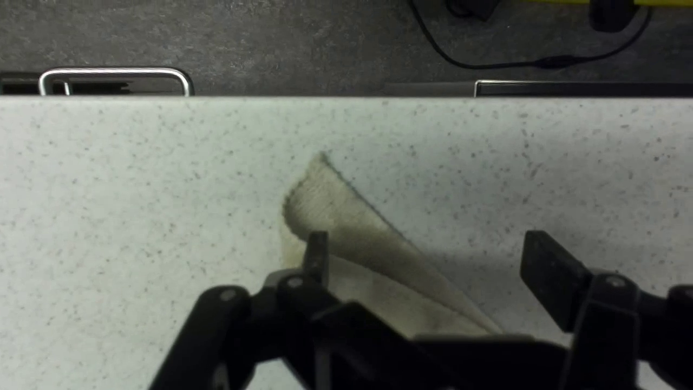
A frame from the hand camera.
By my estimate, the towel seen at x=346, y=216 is 0.183 m from the camera.
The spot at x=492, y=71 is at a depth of 1.003 m.
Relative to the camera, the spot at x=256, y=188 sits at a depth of 0.182 m.
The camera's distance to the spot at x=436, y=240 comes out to 0.185 m.
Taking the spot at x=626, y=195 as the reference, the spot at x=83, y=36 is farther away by 0.890 m.
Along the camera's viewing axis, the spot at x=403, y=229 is 0.184 m out.
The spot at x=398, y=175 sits 0.178 m from the camera.
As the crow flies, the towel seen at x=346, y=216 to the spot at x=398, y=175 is 0.030 m.
